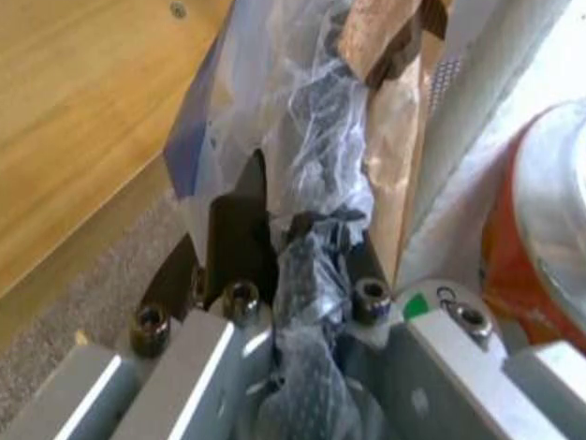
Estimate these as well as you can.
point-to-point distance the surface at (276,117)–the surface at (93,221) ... 0.190 meters
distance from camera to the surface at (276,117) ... 0.136 meters
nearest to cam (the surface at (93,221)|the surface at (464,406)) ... the surface at (464,406)
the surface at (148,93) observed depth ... 0.323 meters
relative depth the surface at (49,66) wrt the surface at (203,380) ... 0.208 meters
